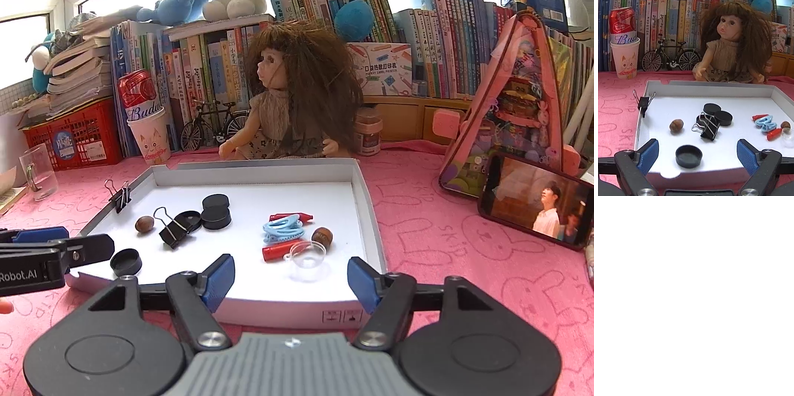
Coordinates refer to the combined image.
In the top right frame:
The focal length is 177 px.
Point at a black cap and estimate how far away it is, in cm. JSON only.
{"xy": [689, 156], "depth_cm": 21.9}
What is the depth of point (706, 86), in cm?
37.6
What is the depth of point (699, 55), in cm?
51.1
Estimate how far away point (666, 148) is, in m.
0.23
